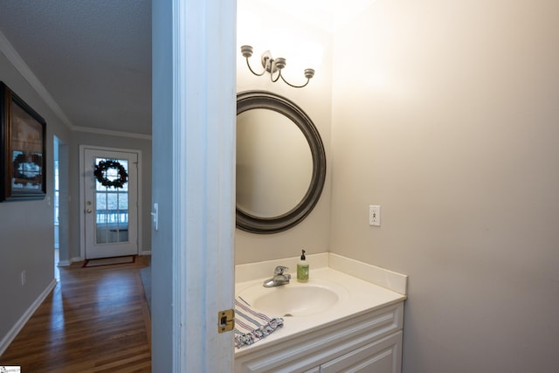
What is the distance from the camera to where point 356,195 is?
1.48 m

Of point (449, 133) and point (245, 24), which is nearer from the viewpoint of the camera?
point (449, 133)

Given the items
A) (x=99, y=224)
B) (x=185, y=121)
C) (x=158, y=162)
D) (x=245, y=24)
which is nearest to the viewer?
(x=185, y=121)

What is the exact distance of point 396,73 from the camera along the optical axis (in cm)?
128

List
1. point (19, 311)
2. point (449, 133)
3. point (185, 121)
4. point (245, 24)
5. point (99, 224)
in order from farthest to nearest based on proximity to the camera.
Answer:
point (99, 224) > point (19, 311) > point (245, 24) > point (449, 133) > point (185, 121)

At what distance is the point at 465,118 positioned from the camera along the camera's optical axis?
40.5 inches

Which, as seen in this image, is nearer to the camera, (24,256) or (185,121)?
(185,121)

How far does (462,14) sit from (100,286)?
4122mm

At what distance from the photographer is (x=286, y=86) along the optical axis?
4.78 feet

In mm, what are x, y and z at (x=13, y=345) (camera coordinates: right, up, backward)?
(-2052, -1227, -1993)

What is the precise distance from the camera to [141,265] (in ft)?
13.5

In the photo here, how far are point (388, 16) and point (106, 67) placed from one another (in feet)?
7.27

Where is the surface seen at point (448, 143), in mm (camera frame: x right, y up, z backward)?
(707, 179, -1080)

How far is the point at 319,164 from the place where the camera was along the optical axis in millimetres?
1586

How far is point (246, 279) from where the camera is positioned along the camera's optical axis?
135 centimetres

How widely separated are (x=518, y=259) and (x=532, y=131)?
1.44 ft

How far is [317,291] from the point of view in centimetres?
135

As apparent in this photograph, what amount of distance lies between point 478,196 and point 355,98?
2.63 ft

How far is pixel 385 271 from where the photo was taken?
4.30ft

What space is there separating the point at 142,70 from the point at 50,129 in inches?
68.1

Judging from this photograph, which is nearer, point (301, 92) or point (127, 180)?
point (301, 92)

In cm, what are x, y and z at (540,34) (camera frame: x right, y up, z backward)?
(85, 50, -85)

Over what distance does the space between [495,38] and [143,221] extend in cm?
512
